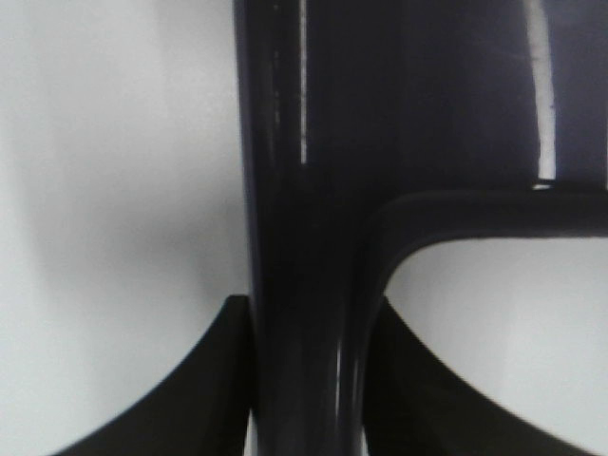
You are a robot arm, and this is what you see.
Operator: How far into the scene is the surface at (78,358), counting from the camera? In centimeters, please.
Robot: Approx. 15.3 centimeters
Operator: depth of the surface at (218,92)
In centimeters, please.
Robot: Approx. 12.8 centimeters
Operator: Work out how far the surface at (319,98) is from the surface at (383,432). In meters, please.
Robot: Approx. 0.073 meters
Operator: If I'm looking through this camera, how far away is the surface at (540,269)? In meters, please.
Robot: Approx. 0.151 meters
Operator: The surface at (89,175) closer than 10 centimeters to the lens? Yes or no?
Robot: No
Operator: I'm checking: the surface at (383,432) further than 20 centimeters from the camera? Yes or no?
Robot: No
